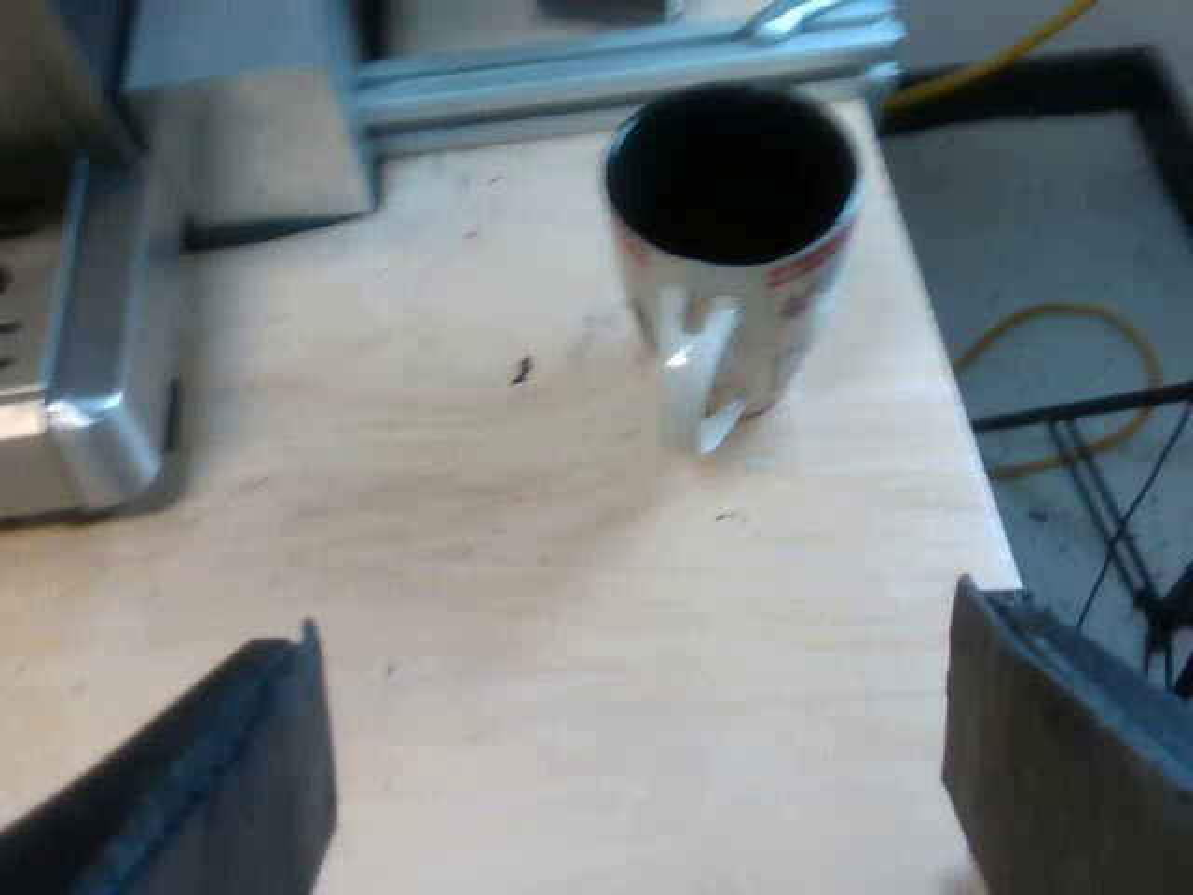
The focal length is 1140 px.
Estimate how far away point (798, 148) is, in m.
0.393
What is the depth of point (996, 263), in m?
1.406
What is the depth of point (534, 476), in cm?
43.0
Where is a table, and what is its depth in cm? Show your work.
Position in the image: (541, 578)
Opposite edges: (183, 497), (990, 497)
Span in the image = 990 - 183 = 807 px
Physical span ≈ 30.0 cm
Distance = focal length × physical span / span in the image = 1140 × 30.0 / 807 = 42.4 cm
